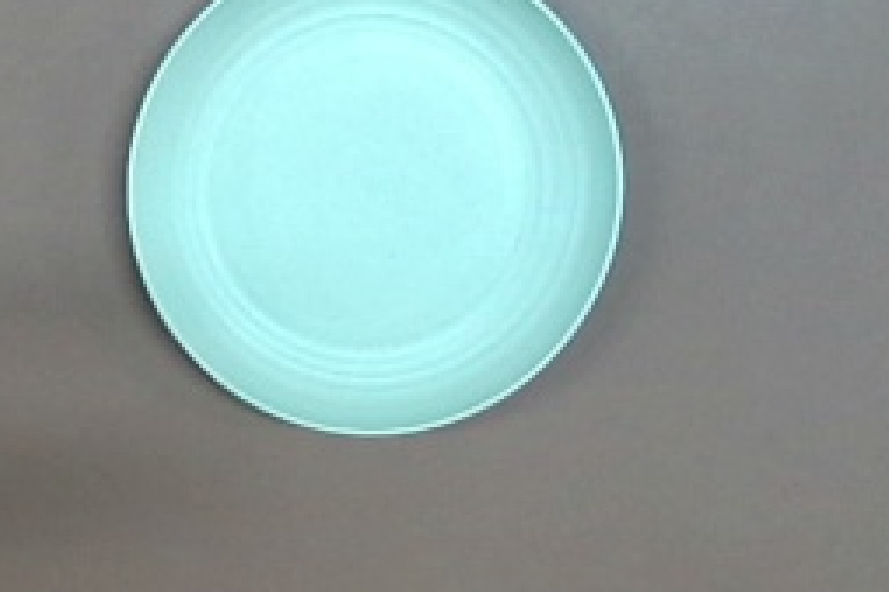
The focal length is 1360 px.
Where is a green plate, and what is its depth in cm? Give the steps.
Pixel: (376, 148)
Opposite edges: (131, 187), (621, 187)
Apparent size = 621 - 131 = 490 px
True size: about 22.1 cm
Distance from the camera = focal length * true size / apparent size = 1360 * 22.1 / 490 = 61.3 cm
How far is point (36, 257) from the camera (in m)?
0.642
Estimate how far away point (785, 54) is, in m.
0.617
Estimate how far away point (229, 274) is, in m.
0.632
